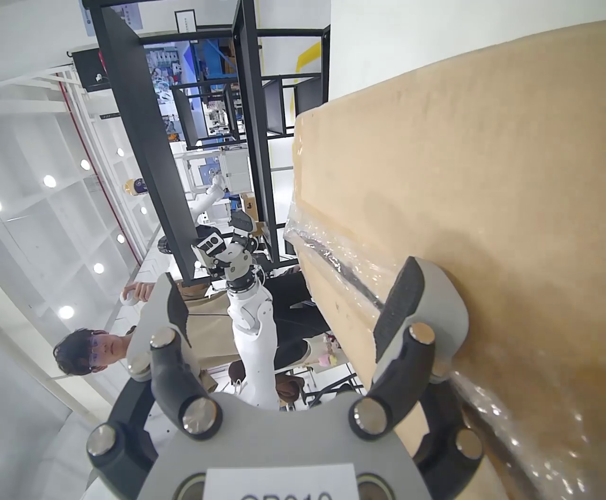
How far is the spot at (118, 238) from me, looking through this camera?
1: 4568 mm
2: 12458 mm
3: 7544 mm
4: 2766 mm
1
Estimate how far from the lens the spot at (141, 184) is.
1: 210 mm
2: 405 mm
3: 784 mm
3
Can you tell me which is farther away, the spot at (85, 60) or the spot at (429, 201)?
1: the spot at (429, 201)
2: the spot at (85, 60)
2
